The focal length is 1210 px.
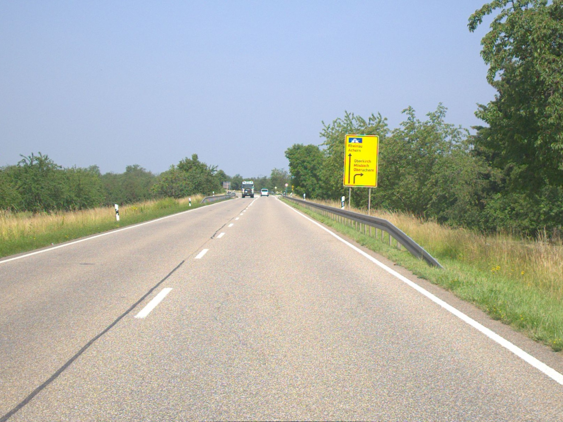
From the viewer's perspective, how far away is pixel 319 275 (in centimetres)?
2110

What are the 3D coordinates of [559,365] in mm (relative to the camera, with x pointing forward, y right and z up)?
(10562, 2436, -1344)

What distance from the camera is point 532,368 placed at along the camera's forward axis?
10.4 meters

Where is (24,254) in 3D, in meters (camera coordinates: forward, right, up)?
(26.90, -5.74, -0.96)

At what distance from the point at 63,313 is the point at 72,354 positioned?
3.61 metres

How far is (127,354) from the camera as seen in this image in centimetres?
1101

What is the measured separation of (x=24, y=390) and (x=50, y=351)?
81.7 inches

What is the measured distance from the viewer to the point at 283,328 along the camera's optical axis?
43.1 ft

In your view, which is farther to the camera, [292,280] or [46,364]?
[292,280]

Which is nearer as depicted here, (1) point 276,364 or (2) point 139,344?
(1) point 276,364

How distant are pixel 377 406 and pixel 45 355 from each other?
12.0ft

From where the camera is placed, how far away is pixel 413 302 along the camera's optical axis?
16.3 m

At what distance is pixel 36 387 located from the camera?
908 centimetres

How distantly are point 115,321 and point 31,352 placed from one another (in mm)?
2601

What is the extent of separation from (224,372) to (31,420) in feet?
8.29

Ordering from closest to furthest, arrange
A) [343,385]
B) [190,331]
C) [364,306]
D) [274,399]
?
1. [274,399]
2. [343,385]
3. [190,331]
4. [364,306]

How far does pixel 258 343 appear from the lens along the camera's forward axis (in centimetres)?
1190

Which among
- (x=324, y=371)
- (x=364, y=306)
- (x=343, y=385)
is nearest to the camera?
(x=343, y=385)

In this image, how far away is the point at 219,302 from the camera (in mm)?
16048

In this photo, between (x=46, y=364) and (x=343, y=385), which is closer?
(x=343, y=385)

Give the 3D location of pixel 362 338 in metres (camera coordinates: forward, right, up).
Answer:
(12.39, 0.84, -1.30)

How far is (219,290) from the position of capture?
58.9 ft

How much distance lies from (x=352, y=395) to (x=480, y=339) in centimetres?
366
